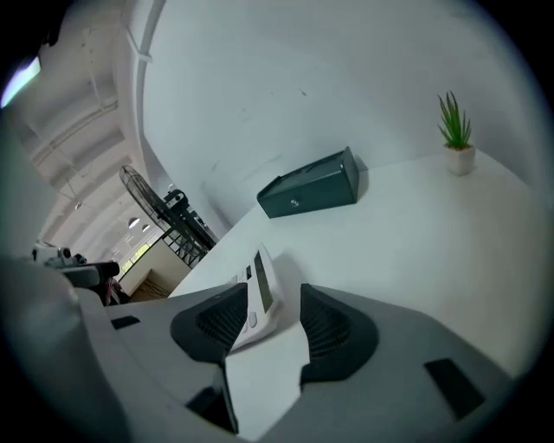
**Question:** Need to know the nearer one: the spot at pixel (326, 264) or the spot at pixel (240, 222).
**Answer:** the spot at pixel (326, 264)

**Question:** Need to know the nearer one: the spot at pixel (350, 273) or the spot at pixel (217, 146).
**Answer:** the spot at pixel (350, 273)

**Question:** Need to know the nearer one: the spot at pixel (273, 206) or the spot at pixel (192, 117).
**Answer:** the spot at pixel (273, 206)

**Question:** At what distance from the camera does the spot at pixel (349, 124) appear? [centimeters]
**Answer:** 25.9 cm

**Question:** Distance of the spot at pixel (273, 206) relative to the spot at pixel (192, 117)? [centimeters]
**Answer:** 67.4 cm

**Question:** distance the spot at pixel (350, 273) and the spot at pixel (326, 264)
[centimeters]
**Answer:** 3.8 cm

